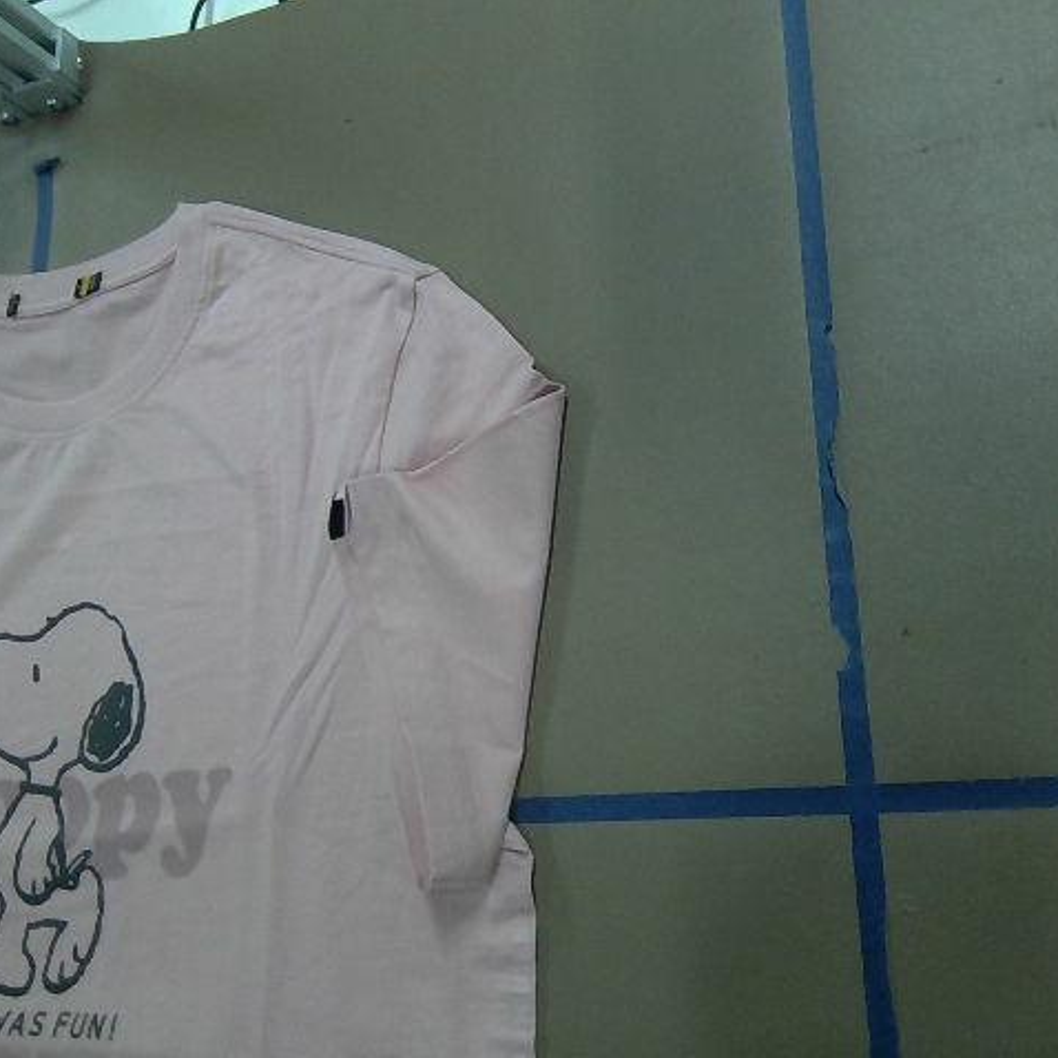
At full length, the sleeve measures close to 22.3 cm.
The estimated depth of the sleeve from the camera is 42.5 cm.
